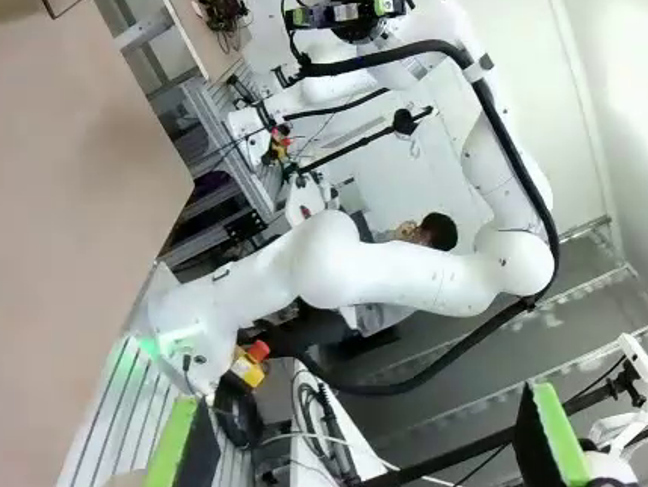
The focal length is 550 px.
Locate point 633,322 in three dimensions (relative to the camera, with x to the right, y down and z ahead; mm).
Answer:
(2025, 511, 3181)

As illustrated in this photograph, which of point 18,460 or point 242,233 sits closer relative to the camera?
point 18,460

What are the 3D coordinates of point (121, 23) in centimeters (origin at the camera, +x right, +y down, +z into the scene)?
(-132.2, -141.7, 320.2)

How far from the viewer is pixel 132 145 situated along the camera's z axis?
0.85 metres

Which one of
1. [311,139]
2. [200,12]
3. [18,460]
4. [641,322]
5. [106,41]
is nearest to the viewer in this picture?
[18,460]

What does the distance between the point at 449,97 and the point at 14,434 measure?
348.4 cm

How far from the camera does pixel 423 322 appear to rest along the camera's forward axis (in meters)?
4.05

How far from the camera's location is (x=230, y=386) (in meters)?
1.11

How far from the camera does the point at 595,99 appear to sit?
3.31m

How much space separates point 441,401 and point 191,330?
2.83 metres

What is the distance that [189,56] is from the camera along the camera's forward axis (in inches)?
140.31

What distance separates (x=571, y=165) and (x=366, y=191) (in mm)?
1611

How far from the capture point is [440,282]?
904 mm

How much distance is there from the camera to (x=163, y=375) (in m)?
0.93

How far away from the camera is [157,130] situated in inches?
38.22

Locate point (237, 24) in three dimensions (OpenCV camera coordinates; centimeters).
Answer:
(-42.3, -104.2, 247.4)

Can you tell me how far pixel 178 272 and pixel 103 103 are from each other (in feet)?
5.54

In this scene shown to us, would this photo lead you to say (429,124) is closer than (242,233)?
No

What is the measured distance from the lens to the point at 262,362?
1.13 metres

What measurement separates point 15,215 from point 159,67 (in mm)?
3179

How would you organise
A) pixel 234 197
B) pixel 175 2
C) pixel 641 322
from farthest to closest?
pixel 641 322 → pixel 234 197 → pixel 175 2

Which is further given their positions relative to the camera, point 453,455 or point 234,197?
point 234,197

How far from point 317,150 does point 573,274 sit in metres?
2.25
